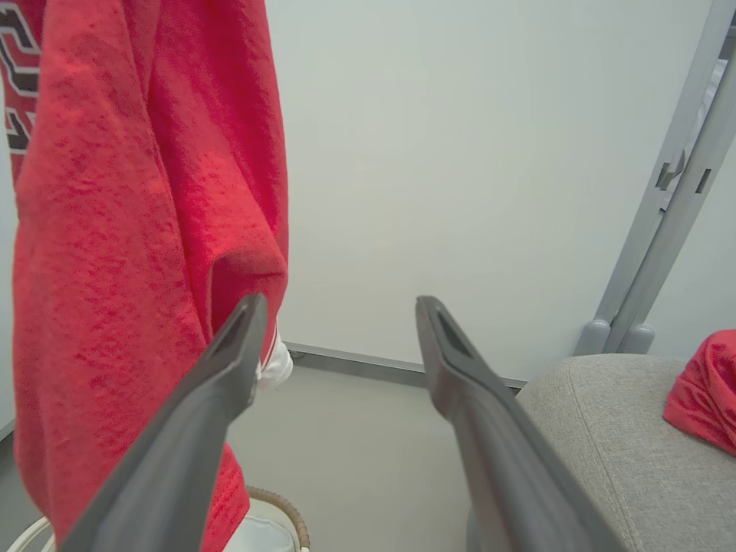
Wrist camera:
The offset in depth of the point at (545, 276) relative to the point at (218, 402) is 58.4 centimetres.
Straight-line distance, the point at (681, 318) to the point at (382, 134): 57.3 centimetres.
By my estimate, the point at (710, 500) is 26.3 centimetres from the camera.
The camera sees the point at (681, 318) at a depth of 65.4 centimetres.
